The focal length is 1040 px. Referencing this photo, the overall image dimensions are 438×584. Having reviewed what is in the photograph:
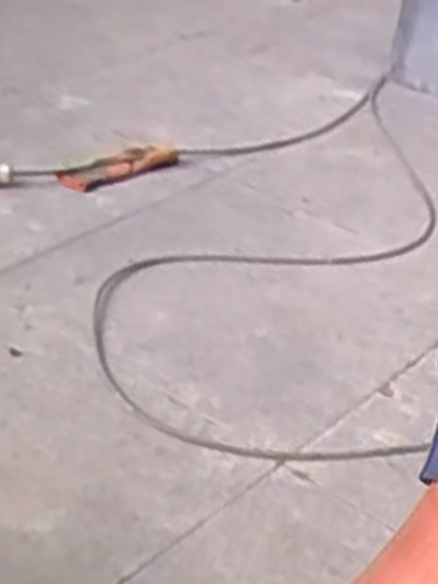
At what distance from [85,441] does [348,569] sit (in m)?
0.35

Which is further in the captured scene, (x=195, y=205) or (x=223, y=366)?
(x=195, y=205)

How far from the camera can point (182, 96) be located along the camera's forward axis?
2184 mm

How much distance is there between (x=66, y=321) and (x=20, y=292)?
0.352ft

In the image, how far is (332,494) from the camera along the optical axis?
48.88 inches

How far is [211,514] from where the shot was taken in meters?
1.19

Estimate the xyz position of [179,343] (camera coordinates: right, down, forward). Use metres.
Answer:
(-0.056, 0.072, 1.461)

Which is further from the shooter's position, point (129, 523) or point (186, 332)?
point (186, 332)

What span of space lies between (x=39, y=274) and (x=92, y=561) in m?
0.59

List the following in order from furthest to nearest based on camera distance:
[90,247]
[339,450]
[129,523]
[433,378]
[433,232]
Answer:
[433,232] > [90,247] > [433,378] > [339,450] > [129,523]

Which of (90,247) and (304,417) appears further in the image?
(90,247)

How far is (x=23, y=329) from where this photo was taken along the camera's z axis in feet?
4.80

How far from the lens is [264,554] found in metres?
1.15

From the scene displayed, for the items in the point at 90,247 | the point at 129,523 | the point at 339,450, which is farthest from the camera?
the point at 90,247

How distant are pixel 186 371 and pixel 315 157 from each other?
71.8 centimetres

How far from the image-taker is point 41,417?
4.288ft

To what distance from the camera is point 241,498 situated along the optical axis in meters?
1.22

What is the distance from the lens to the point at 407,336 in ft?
5.15

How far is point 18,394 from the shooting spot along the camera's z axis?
1342 millimetres

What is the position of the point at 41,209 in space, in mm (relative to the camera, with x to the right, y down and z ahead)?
(-299, -139, 1759)

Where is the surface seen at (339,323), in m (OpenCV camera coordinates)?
(0.178, 0.048, 1.552)

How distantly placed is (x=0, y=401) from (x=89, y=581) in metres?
0.33

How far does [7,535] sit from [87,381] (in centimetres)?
27.9
